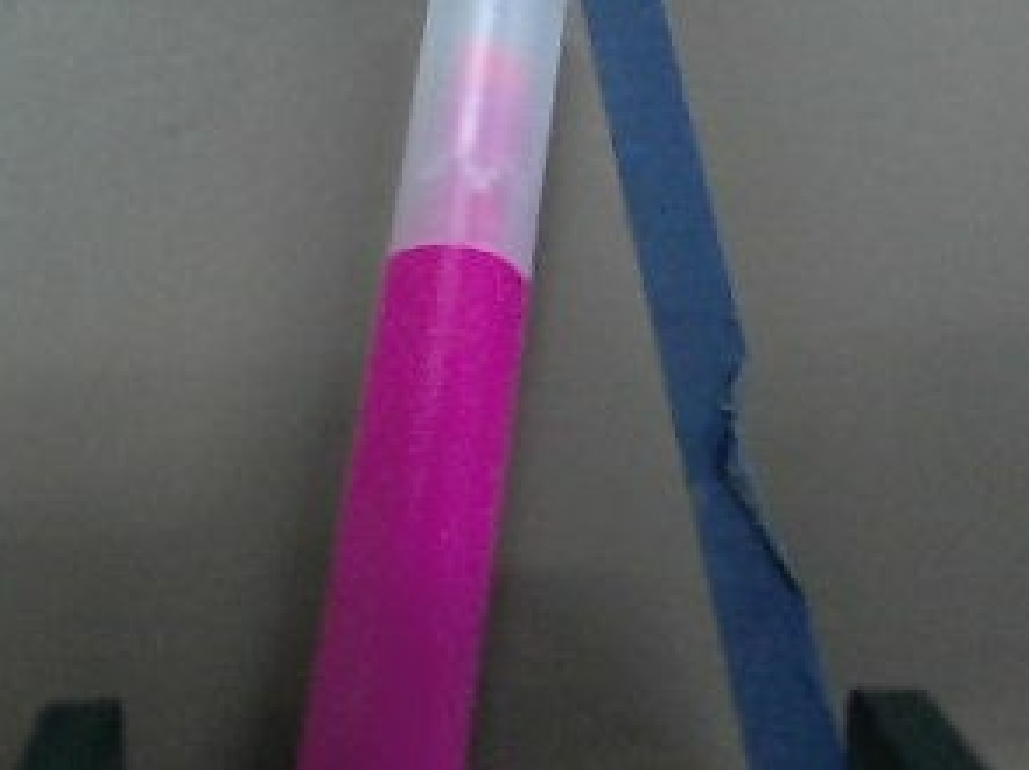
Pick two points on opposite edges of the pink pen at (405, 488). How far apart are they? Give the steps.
Physical span ≈ 1.5 cm
Endpoints: (350, 479), (499, 504)
Apparent span = √((499 - 350)² + (504 - 479)²) = 151 px
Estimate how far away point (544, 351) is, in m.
0.18
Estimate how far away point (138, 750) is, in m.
0.16
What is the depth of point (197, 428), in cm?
17.1
